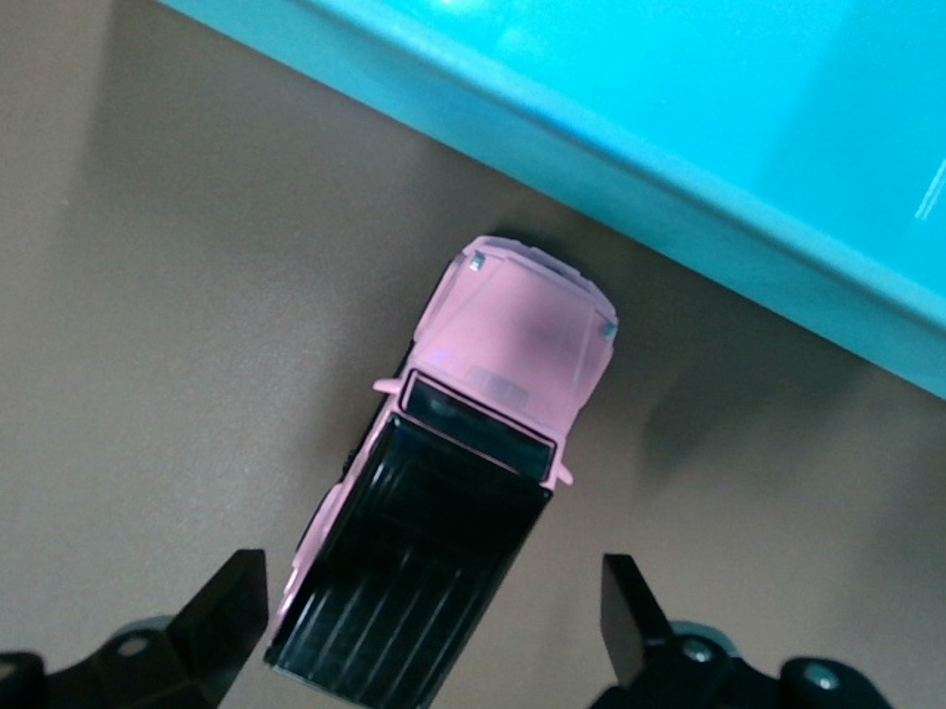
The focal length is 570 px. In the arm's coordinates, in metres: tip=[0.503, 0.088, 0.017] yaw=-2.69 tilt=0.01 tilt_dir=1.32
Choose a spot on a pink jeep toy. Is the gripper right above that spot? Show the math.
Pink jeep toy: at (512, 347)
Spot straight below the gripper: (438, 564)
Gap right in the image ≈ 0.021 m
Gap up in the image ≈ 0.064 m
Image right, in the arm's axes = (cos(yaw), sin(yaw)) = (cos(-2.69), sin(-2.69)) = (-0.900, -0.436)
Image up, in the arm's axes = (-sin(yaw), cos(yaw)) = (0.436, -0.900)
Move = gap right * image right + gap up * image up = 0.021 * (-0.900, -0.436) + 0.064 * (0.436, -0.900) = (0.009, -0.067) m
New position = tip + move = (0.503, 0.088) + (0.009, -0.067) = (0.512, 0.021) m
Distance to move = sqrt(0.009^2 + (-0.067)^2) = 0.068 m
Lined up (within 0.02 m)? 0.068 >= 0.02, so no
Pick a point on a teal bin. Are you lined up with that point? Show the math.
Teal bin: at (710, 90)
Spot straight below the gripper: (438, 564)
Gap right in the image ≈ 0.083 m
Gap up in the image ≈ 0.137 m
Image right, in the arm's axes = (cos(yaw), sin(yaw)) = (cos(-2.69), sin(-2.69)) = (-0.900, -0.436)
Image up, in the arm's axes = (-sin(yaw), cos(yaw)) = (0.436, -0.900)
Move = gap right * image right + gap up * image up = 0.083 * (-0.900, -0.436) + 0.137 * (0.436, -0.900) = (-0.015, -0.159) m
New position = tip + move = (0.503, 0.088) + (-0.015, -0.159) = (0.488, -0.071) m
Distance to move = sqrt((-0.015)^2 + (-0.159)^2) = 0.160 m
Lined up (within 0.02 m)? 0.160 >= 0.02, so no
